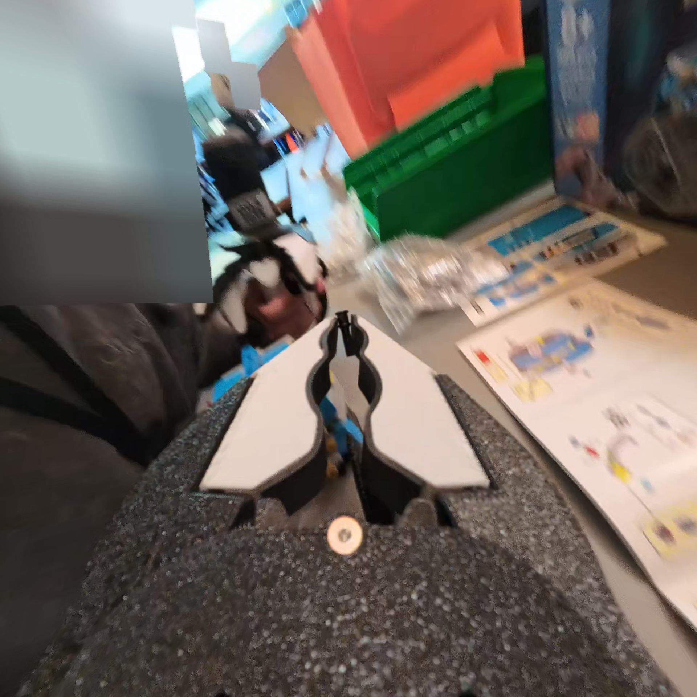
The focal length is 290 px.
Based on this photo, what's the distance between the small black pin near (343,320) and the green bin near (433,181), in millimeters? 293 millimeters
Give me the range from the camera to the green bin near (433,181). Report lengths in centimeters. 34.7 centimeters
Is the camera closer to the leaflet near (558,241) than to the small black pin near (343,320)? no
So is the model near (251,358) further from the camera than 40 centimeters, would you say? no
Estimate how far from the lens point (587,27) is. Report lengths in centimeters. 22.8 centimeters
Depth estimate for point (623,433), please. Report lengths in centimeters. 16.5 centimeters
